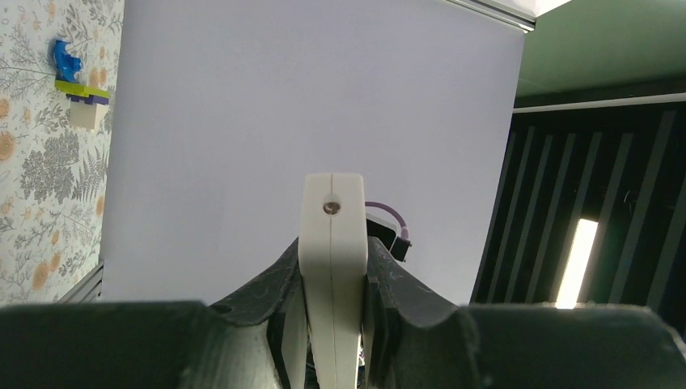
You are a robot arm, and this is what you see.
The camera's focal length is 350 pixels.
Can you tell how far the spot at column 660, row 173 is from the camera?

206 cm

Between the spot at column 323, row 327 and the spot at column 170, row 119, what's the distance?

72 cm

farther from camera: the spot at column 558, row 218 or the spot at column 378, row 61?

The spot at column 558, row 218

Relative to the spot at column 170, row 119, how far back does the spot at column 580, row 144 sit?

151 cm

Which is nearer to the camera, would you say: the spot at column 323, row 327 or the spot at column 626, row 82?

The spot at column 323, row 327

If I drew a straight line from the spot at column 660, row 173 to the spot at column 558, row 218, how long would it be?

60 cm

